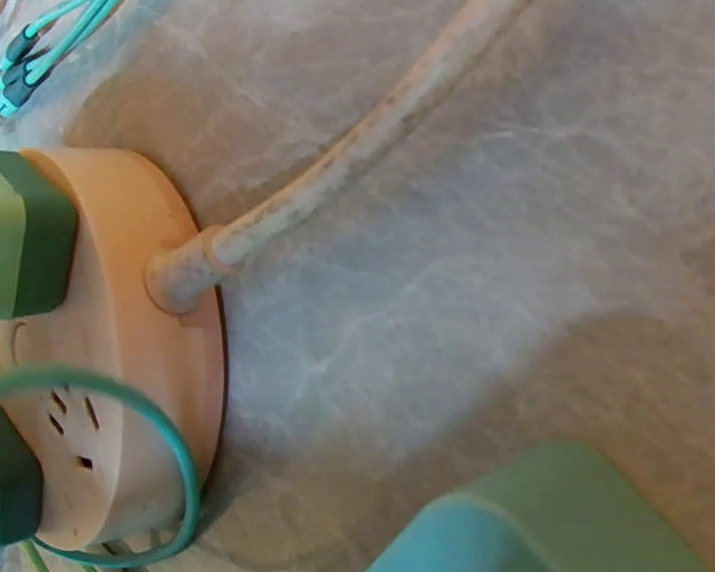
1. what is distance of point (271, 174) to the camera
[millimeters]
Somewhere near 152 mm.
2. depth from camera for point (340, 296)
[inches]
Point (340, 296) sits about 5.6 in away.
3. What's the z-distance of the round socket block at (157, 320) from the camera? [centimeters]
I'd say 14.8 cm.
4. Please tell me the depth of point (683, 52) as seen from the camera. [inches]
The depth is 3.9 in.
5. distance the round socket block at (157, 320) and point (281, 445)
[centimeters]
About 3.6 cm, straight-line.
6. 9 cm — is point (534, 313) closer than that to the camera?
nope
